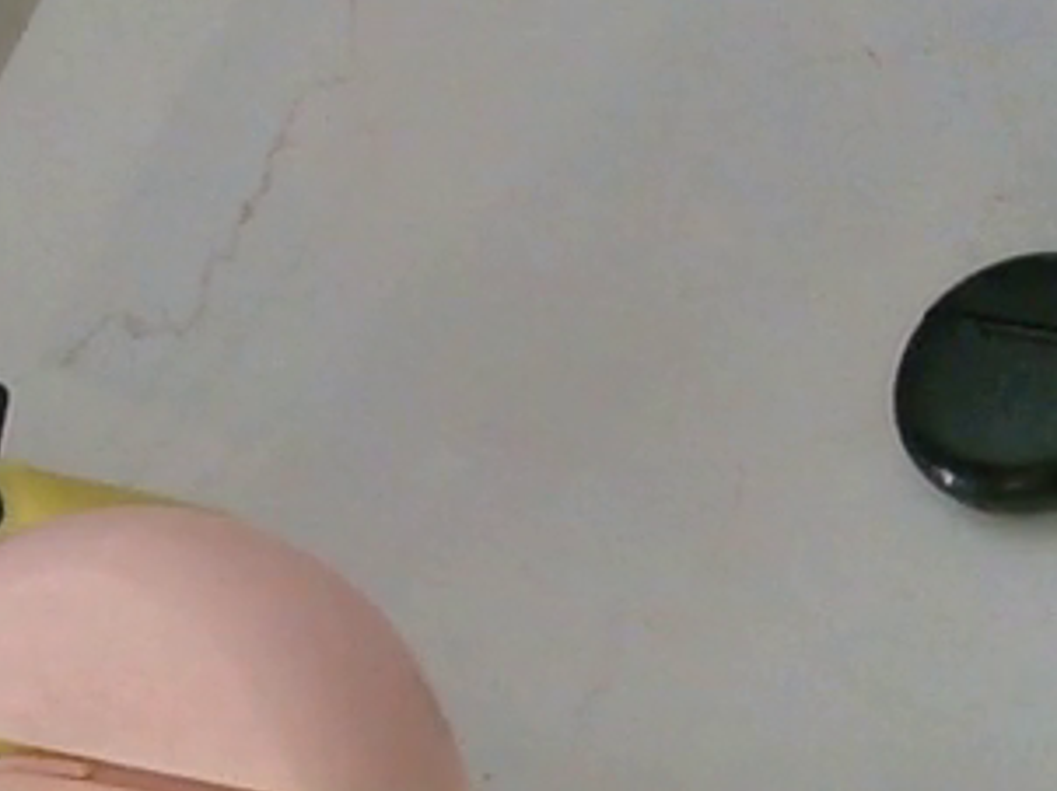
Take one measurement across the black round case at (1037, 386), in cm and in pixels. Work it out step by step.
Real span ~ 4.8 cm
Endpoints: (1037, 253), (1037, 509)
Span in pixels = 509 - 253 = 256 px
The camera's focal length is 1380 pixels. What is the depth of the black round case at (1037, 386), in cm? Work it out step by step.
Depth = focal length * real span / span in pixels = 1380 * 4.8 / 256 = 25.9 cm
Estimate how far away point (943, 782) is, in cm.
26.0
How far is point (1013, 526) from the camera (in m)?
0.262
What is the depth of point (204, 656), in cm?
9.1
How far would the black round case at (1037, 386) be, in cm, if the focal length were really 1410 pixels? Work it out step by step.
Depth = focal length * real span / span in pixels = 1410 * 4.8 / 256 = 26.4 cm
